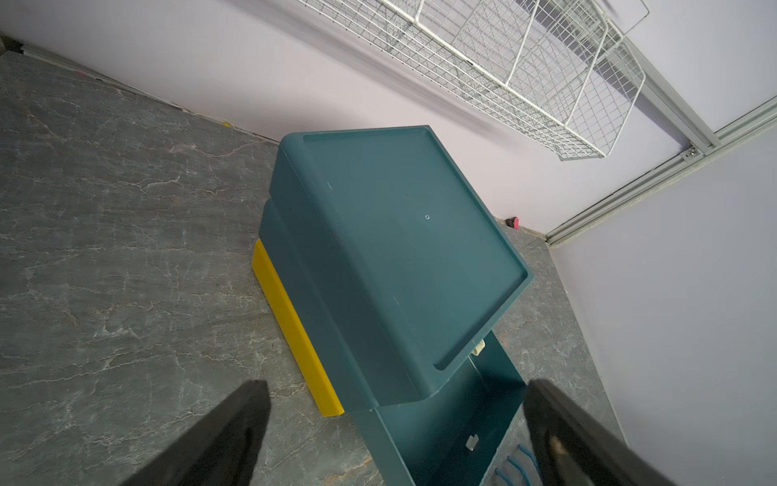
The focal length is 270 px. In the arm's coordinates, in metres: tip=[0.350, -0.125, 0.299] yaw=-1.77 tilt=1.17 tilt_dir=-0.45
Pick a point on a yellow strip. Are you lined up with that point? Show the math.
Yellow strip: at (298, 339)
Spot straight below the gripper: (261, 436)
Error right in the image ≈ 0.009 m
Error up in the image ≈ 0.082 m
Image right, in the arm's axes = (cos(yaw), sin(yaw)) = (cos(-1.77), sin(-1.77)) = (-0.198, -0.980)
Image up, in the arm's axes = (-sin(yaw), cos(yaw)) = (0.980, -0.198)
Move = error right × image right + error up × image up = 0.009 × (-0.198, -0.980) + 0.082 × (0.980, -0.198) = (0.079, -0.025) m
Target = tip + move = (0.350, -0.125) + (0.079, -0.025) = (0.429, -0.150) m
Length of the move = √(0.079² + (-0.025)²) = 0.083 m
Lined up (within 0.02 m)? 0.083 ≥ 0.02, so no
